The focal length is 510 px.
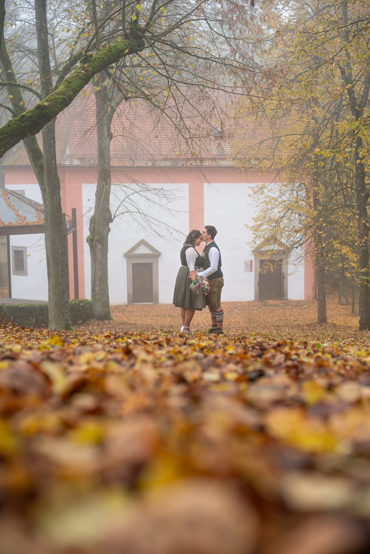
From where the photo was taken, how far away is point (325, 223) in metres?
15.3

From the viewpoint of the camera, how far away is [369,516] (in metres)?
0.97

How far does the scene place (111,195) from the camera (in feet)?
79.4

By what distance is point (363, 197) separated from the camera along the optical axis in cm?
1263

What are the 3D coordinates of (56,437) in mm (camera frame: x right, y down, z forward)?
(-320, 399, 1279)

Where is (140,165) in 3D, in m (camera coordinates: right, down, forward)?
(-2.09, -5.29, 24.30)

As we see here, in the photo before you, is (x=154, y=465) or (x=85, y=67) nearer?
(x=154, y=465)

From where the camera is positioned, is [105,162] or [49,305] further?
[105,162]

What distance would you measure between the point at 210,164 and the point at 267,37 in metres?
13.3

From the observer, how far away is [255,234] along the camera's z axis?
19.0 meters

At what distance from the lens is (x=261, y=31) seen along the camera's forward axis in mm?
11336

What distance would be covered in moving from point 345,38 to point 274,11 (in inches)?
216

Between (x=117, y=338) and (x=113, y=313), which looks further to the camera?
(x=113, y=313)

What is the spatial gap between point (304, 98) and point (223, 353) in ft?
31.6

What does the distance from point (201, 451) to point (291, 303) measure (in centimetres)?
2370

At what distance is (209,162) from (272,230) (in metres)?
8.92

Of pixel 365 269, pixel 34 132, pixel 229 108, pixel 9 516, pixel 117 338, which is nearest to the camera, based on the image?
pixel 9 516

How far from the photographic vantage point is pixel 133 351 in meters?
3.63

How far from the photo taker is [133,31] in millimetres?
8891

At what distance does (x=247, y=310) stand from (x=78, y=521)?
2188 cm

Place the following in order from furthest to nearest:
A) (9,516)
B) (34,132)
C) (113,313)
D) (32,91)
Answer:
(113,313) > (32,91) > (34,132) > (9,516)

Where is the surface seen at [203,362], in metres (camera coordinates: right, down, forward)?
(0.11, 0.53, 3.16)

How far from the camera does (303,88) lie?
10445 millimetres
